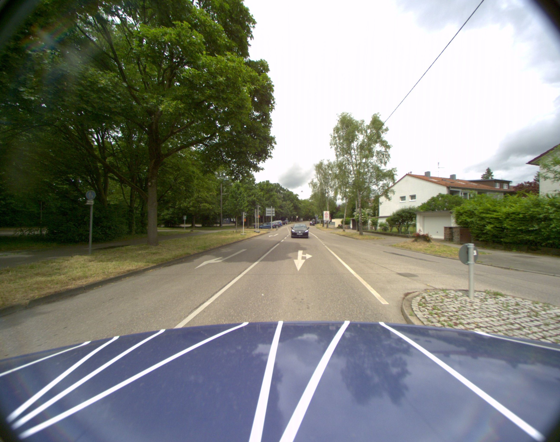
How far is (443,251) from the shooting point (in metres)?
10.6

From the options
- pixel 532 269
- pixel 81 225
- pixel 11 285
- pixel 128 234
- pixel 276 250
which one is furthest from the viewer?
pixel 128 234

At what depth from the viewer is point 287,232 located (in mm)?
30313

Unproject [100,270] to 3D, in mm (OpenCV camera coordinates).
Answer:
(-5821, 1540, 6330)

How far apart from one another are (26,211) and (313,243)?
4263cm

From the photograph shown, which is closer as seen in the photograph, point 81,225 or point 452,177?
point 81,225

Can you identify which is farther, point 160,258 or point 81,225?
point 81,225

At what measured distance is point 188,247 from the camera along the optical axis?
11.8 metres

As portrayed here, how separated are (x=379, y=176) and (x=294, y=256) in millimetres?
16324

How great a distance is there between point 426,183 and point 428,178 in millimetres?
2417

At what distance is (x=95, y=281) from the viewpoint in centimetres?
546

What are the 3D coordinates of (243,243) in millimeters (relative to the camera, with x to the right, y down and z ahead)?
(-3080, 1650, 16208)

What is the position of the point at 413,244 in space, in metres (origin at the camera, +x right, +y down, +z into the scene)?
(8.46, 1.36, 12.52)

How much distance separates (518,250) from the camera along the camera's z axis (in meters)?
10.4

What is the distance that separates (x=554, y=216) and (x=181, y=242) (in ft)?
66.1

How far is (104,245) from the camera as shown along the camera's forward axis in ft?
43.4

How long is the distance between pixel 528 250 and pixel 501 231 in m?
1.41

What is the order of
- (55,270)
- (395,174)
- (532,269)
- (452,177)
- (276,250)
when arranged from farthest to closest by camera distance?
(452,177) → (395,174) → (276,250) → (532,269) → (55,270)

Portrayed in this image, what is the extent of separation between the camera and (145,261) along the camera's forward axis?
26.3ft

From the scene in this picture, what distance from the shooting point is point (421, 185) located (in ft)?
106

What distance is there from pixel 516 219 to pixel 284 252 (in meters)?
12.1

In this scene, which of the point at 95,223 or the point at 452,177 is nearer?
the point at 95,223

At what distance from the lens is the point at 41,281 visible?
536cm
